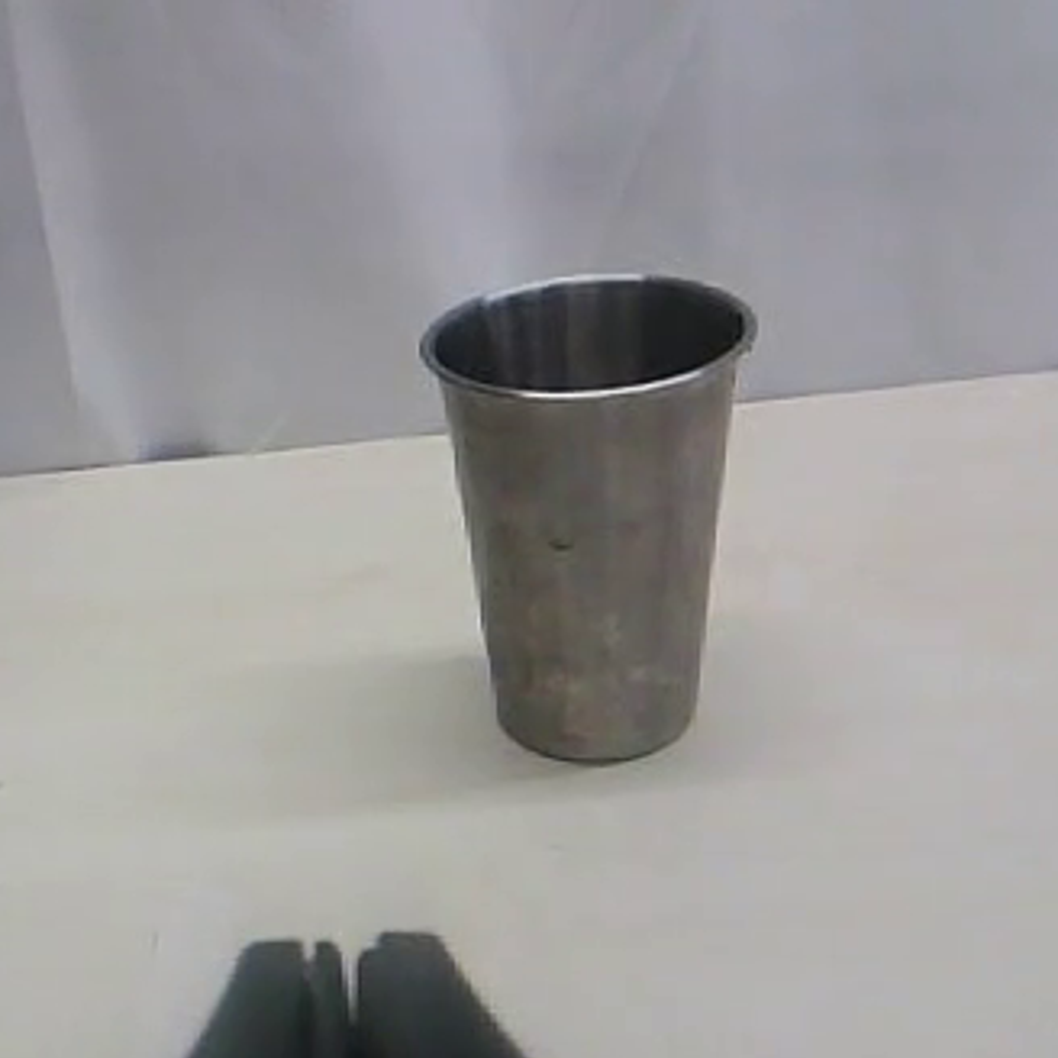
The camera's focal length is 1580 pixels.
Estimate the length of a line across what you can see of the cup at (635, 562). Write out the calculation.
Real span ≈ 13.9 cm
Opposite edges: (575, 279), (673, 739)
Apparent span = √((673 − 575)² + (739 − 279)²) = 470 px
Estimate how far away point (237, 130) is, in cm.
63.5
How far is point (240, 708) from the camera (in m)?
0.515
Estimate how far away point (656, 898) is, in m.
0.413
